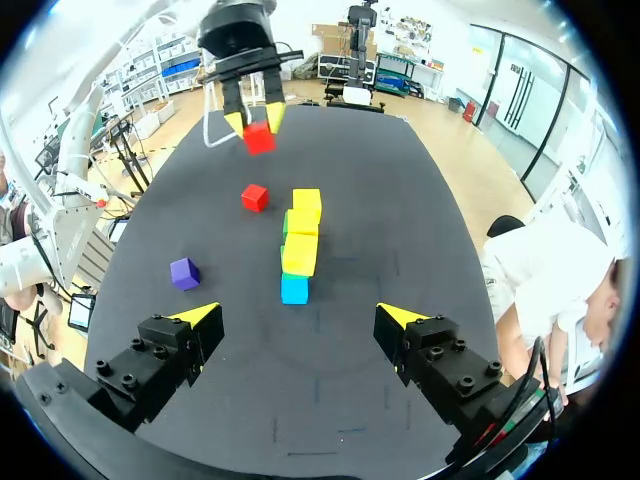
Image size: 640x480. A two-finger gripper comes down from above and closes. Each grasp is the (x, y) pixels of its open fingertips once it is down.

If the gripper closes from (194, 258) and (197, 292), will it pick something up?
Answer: Yes

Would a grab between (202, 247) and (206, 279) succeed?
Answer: No

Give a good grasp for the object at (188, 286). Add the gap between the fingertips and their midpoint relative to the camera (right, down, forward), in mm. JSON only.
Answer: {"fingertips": [[169, 288], [209, 266]], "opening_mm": 70, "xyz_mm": [-163, 63, 255]}

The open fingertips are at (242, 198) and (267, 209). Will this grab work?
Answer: Yes

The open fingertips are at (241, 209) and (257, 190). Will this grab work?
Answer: Yes

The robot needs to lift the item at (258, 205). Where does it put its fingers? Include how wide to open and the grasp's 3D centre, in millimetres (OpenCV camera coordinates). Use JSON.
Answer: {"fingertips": [[241, 211], [270, 193]], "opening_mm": 58, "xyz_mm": [-82, -50, 337]}

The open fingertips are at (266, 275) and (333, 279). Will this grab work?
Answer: No

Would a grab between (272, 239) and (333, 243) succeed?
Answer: Yes

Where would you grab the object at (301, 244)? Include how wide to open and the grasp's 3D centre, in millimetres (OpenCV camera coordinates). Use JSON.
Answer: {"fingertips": [[278, 237], [326, 240]], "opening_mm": 53, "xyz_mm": [-4, 7, 237]}

